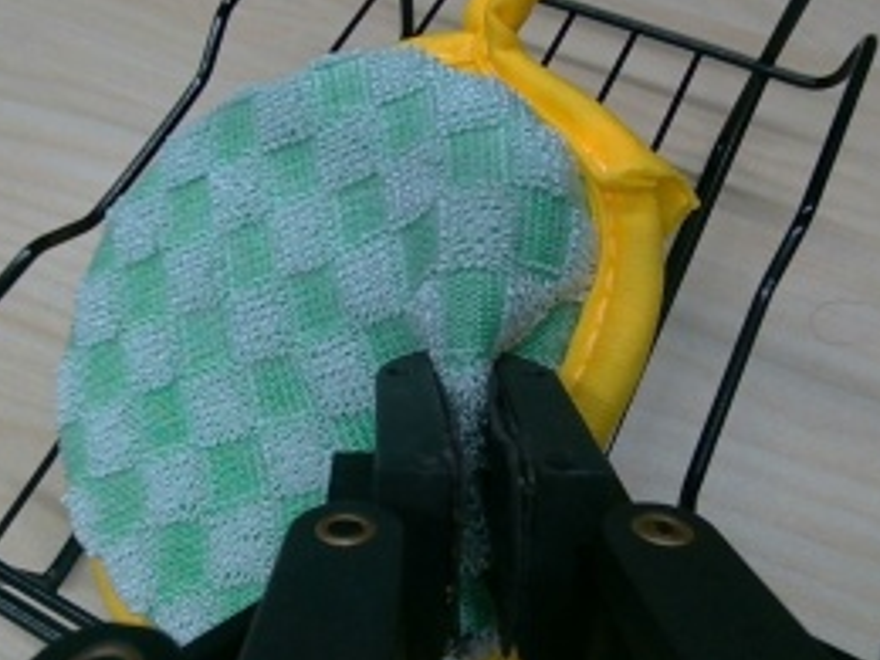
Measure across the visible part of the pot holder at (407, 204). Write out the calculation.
Physical size ≈ 12.2 cm
Edges: (63, 445), (652, 154)
Size in the image = √((652 − 63)² + (445 − 154)²) = 657 px
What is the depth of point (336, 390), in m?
0.113
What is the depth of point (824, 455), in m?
0.185
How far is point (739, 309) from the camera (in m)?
0.202
